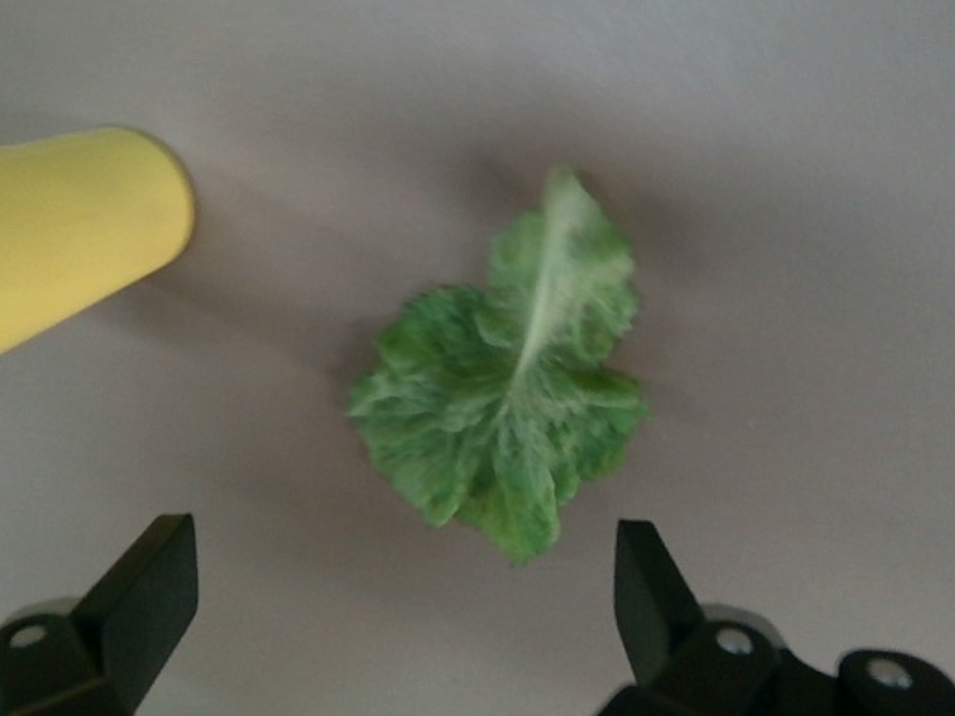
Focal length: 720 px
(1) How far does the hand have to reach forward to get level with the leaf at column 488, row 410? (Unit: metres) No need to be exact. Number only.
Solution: 0.13
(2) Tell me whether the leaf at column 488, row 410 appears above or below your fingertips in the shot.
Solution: above
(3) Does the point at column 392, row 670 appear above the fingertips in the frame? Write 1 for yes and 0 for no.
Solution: 0
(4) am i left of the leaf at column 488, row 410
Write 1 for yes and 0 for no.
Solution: 1
